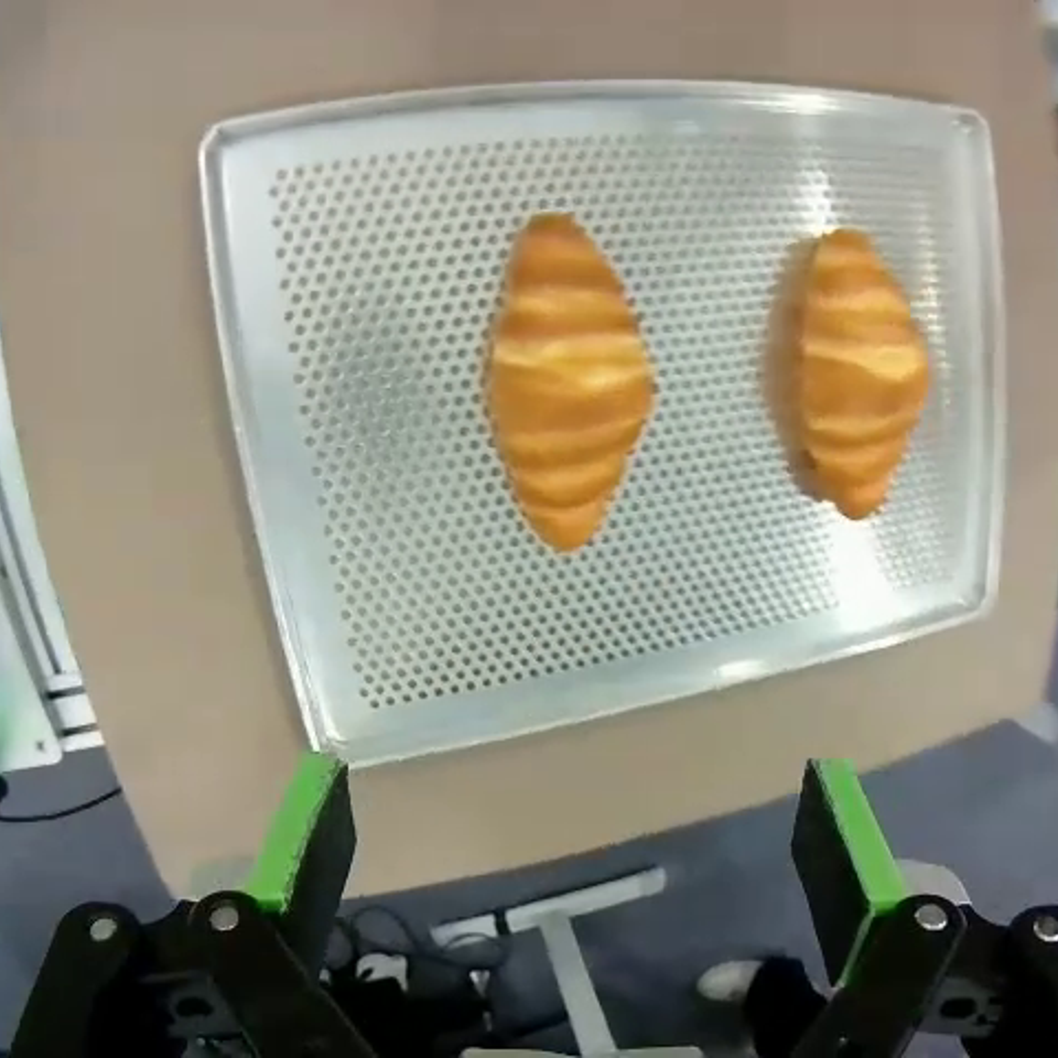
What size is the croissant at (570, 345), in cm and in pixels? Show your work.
Physical size ≈ 14.6 cm
Endpoints: (570, 217), (570, 549)
Size in the image = 549 − 217 = 332 px
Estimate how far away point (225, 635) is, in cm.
35.6
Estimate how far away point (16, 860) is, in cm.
127.5
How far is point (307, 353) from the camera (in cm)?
32.9
